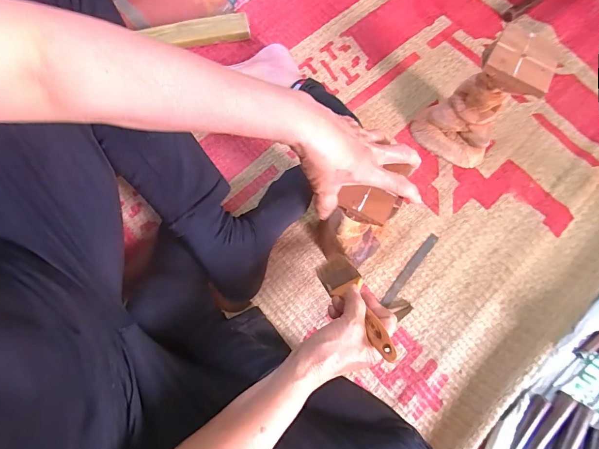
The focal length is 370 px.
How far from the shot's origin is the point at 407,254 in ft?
1.813

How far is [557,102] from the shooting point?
2.080ft

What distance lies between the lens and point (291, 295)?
531 millimetres

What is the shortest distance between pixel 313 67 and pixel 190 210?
1.135 feet

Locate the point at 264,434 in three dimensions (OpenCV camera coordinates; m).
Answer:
(-0.032, 0.188, 0.335)

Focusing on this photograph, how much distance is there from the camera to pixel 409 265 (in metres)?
0.548

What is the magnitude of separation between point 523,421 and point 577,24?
0.668 meters

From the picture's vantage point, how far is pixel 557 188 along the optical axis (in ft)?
1.932

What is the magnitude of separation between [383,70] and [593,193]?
384 mm

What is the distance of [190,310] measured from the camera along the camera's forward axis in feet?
1.504

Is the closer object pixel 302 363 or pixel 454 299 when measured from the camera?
pixel 302 363

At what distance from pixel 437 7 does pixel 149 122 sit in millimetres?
604

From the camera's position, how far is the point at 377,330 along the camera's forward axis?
39.3 cm

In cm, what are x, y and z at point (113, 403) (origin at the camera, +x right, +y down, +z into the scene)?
(-16.1, 15.4, 32.2)

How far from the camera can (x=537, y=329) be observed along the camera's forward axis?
0.521 meters

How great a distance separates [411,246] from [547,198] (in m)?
0.233

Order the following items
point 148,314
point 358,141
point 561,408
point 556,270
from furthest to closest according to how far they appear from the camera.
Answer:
1. point 556,270
2. point 561,408
3. point 148,314
4. point 358,141

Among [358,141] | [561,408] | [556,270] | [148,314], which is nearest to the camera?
[358,141]

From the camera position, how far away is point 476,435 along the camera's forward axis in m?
0.471

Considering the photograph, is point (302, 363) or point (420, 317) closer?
point (302, 363)

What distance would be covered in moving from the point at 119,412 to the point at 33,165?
234 millimetres

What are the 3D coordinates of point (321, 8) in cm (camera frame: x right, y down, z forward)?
(3.7, -37.3, 64.2)

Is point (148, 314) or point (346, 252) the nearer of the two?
point (148, 314)
